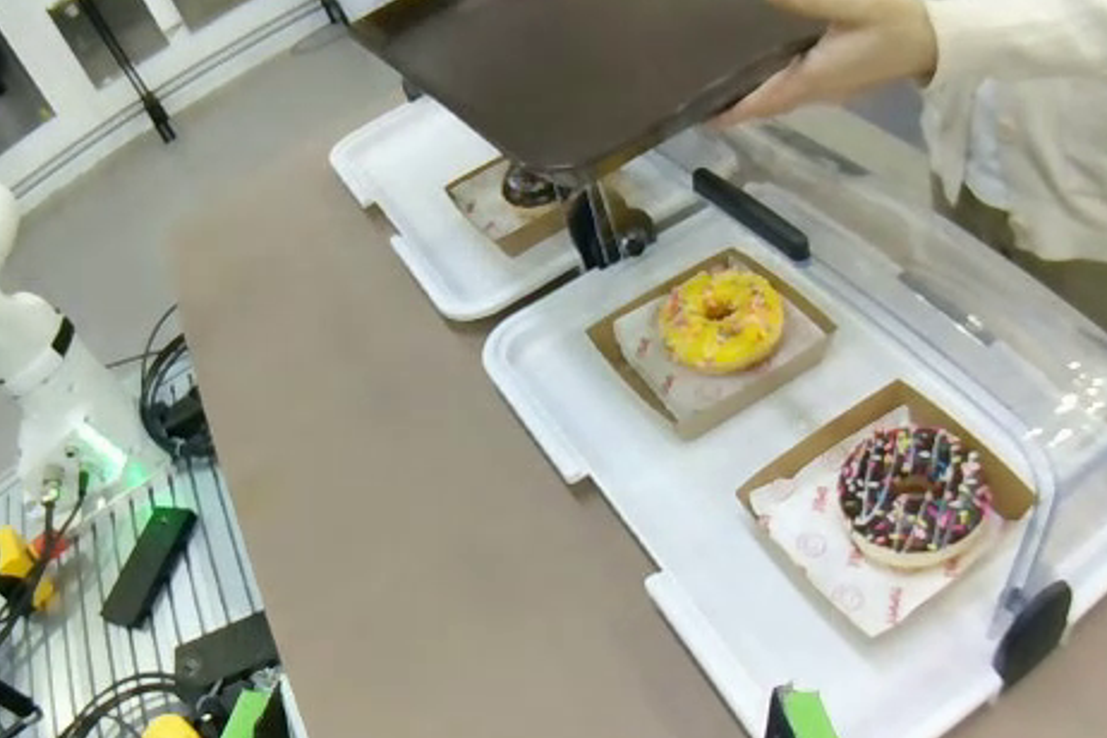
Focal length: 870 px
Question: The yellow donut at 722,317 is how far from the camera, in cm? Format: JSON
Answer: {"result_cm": 62.4}

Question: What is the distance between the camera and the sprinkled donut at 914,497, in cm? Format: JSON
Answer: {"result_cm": 46.8}

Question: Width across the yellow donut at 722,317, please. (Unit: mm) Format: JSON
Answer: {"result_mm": 94}

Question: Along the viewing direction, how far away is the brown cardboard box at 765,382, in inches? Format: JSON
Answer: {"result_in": 23.0}

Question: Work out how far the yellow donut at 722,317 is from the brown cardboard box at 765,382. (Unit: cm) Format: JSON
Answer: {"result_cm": 6.8}

